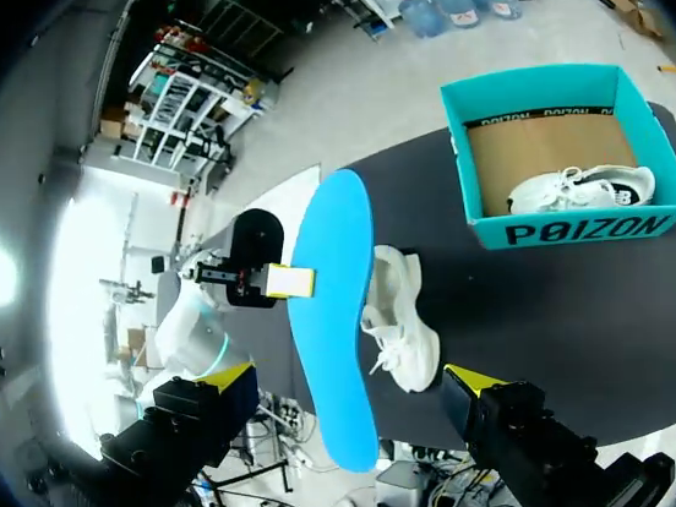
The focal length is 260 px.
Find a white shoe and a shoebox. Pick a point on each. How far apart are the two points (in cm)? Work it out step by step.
White shoe: pixel (407, 343), depth ≈ 43.4 cm
Shoebox: pixel (522, 123), depth ≈ 38.7 cm
Offset in the image plane ≈ 51.5 cm
Depth offset = 43.4 − 38.7 = 4.7 cm
Straight-line distance = √(offset in the image plane² + depth offset²) = √(51.5² + 4.7²) = 51.7 cm
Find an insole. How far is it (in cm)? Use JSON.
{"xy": [333, 245], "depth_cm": 18.9}
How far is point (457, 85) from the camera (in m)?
0.343
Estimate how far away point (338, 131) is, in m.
1.915
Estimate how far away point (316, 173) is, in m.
0.645
